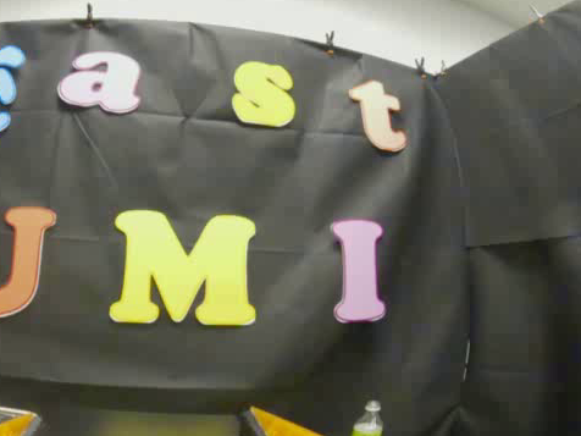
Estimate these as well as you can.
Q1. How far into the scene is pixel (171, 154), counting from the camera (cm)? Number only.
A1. 96.8

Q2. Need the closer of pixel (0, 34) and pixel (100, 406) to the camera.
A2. pixel (100, 406)

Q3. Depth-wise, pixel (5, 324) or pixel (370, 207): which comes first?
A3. pixel (5, 324)

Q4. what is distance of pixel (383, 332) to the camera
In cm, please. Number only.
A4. 102.5

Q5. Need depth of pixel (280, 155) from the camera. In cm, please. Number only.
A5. 108.5

